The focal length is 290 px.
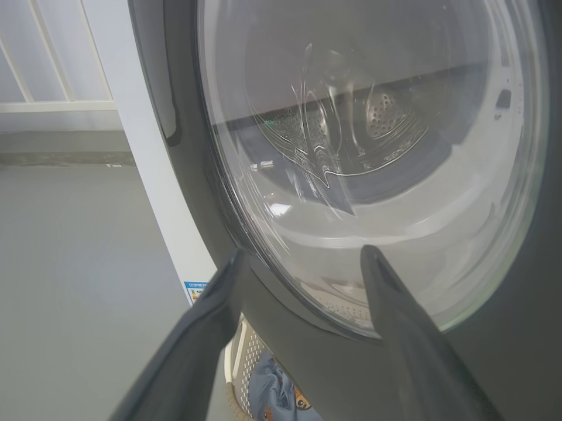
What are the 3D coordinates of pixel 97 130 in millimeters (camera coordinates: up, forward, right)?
(325, 1222, -738)

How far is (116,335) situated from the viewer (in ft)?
2.009

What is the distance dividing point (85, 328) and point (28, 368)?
0.105 meters

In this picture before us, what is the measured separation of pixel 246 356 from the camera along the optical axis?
18.32 inches

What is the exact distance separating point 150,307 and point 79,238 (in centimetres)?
37.3

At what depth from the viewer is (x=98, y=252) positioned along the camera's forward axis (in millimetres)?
819

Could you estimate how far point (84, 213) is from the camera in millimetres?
959

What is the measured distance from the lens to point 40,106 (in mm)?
1119

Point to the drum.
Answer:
(383, 117)

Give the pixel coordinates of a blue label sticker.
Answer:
(196, 289)

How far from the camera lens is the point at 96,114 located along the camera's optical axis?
3.851 ft

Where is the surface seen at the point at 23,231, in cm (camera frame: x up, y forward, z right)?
(-6.2, 89.0, -74.5)

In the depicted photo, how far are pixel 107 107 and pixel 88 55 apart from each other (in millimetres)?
178

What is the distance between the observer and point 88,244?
2.778ft

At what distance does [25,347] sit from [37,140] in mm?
943

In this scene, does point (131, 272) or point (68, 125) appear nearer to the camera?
point (131, 272)

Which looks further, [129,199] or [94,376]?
[129,199]

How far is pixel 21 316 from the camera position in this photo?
2.168 feet

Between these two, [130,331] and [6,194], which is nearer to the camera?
[130,331]
